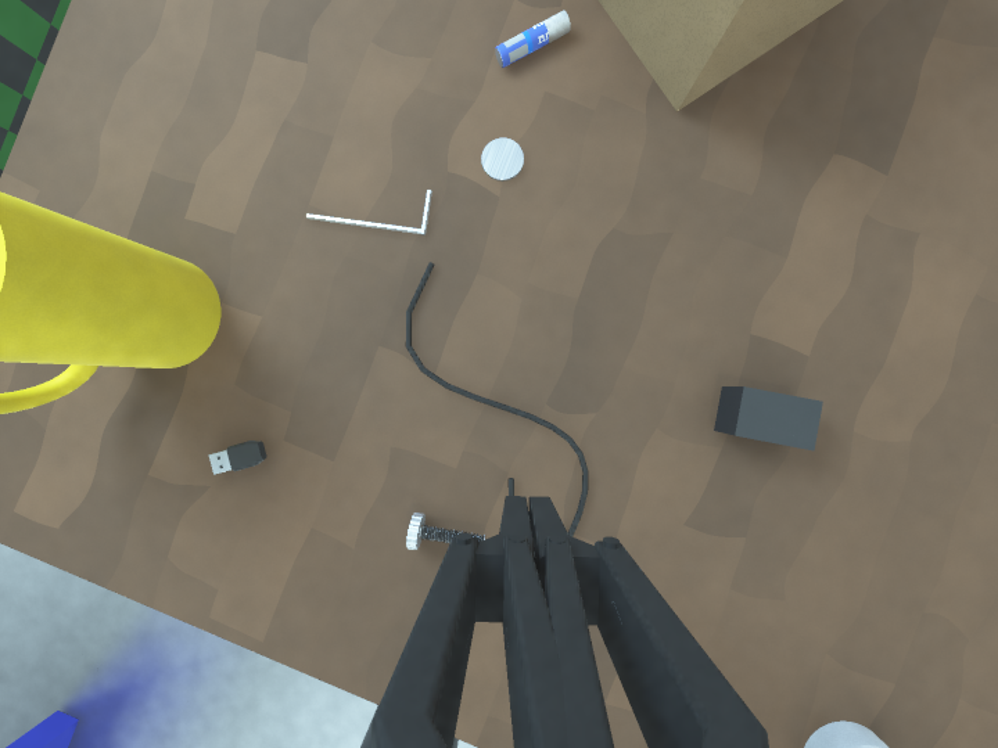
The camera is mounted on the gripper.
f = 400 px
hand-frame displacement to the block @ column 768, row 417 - right: 127 mm, up: 34 mm, forward: 51 mm
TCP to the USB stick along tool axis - 71 mm
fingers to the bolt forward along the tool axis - 62 mm
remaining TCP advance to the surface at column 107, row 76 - 91 mm
